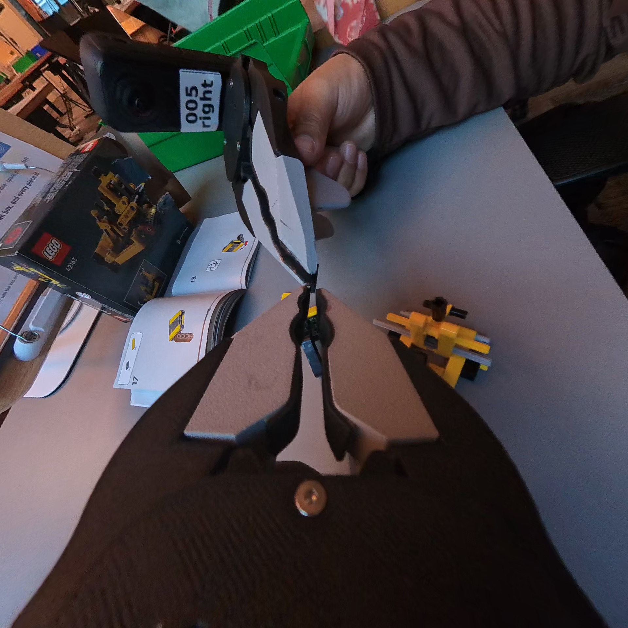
the surface at [183, 129] depth from viewpoint = 8in
the surface at [86, 4] depth from viewpoint = 92in
the surface at [624, 37] depth from viewpoint = 9in
the surface at [526, 212] depth from viewpoint = 8in
